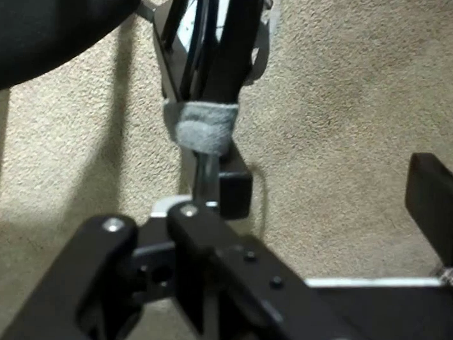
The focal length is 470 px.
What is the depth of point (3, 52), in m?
0.607
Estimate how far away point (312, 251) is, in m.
1.338
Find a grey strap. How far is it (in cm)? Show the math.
Pixel: (199, 121)
Edge pixels: (198, 152), (201, 102)
Size in pixels = √((201 − 198)² + (152 − 102)²) = 50 px
True size ≈ 2.5 cm
Depth = focal length × true size / size in pixels = 470 × 2.5 / 50 = 23.5 cm
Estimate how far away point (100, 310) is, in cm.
9.0
